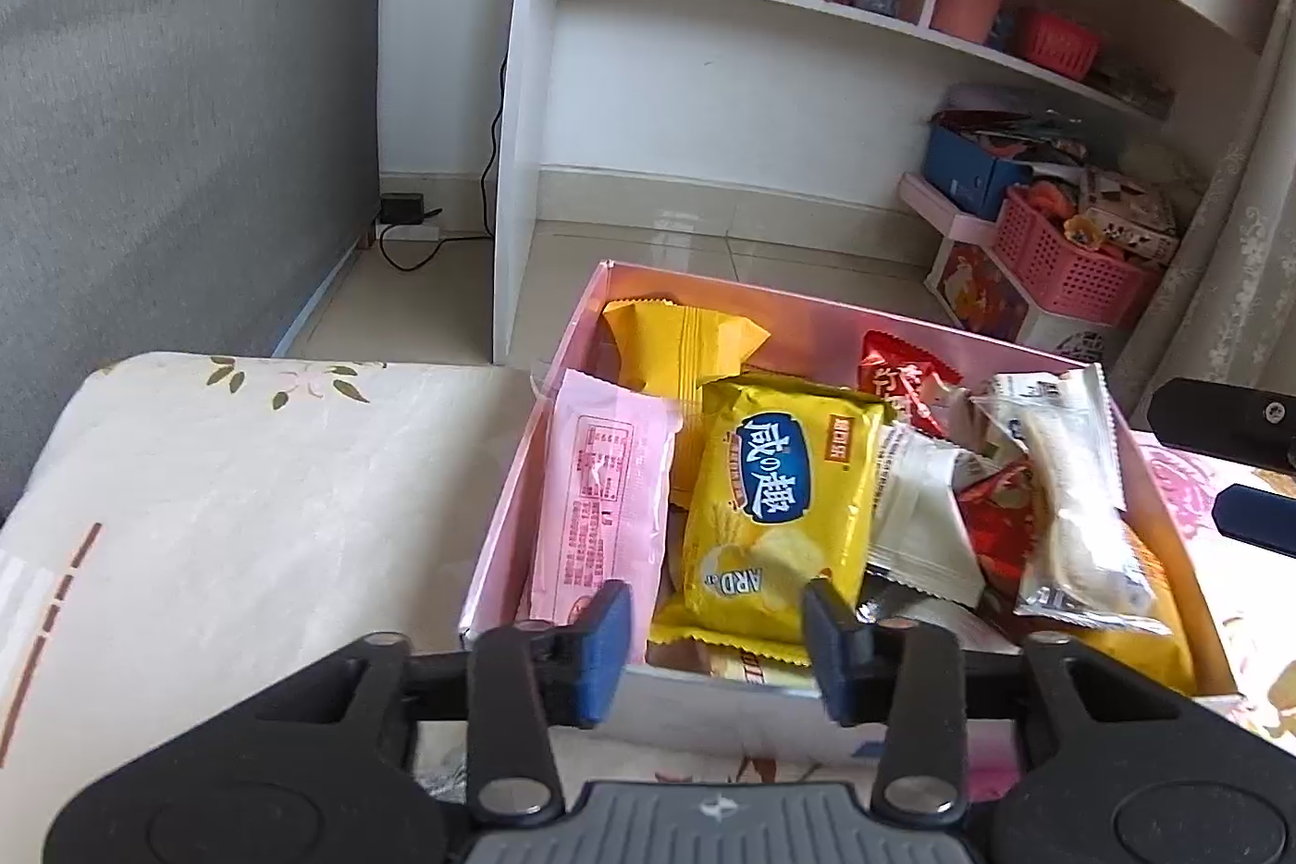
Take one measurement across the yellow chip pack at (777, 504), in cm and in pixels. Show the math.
Actual span: about 8.4 cm
Opposite edges: (746, 650), (805, 380)
Span in the image = sqrt((805 - 746)^2 + (650 - 380)^2) = 276 px
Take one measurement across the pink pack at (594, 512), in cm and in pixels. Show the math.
Actual span: about 3.7 cm
Opposite edges: (540, 506), (666, 522)
Span in the image = sqrt((666 - 540)^2 + (522 - 506)^2) = 127 px
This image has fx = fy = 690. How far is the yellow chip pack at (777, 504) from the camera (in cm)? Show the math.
Distance from the camera = focal length * actual span / span in the image = 690 * 8.4 / 276 = 21.0 cm
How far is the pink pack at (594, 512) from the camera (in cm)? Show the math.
Distance from the camera = focal length * actual span / span in the image = 690 * 3.7 / 127 = 20.1 cm
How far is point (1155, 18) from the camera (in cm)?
81.3
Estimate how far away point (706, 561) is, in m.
0.196
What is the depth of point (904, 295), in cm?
114.4
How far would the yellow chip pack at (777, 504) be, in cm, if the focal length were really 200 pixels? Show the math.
Distance from the camera = focal length * actual span / span in the image = 200 * 8.4 / 276 = 6.1 cm
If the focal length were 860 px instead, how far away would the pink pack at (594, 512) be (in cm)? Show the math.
Distance from the camera = focal length * actual span / span in the image = 860 * 3.7 / 127 = 25.1 cm
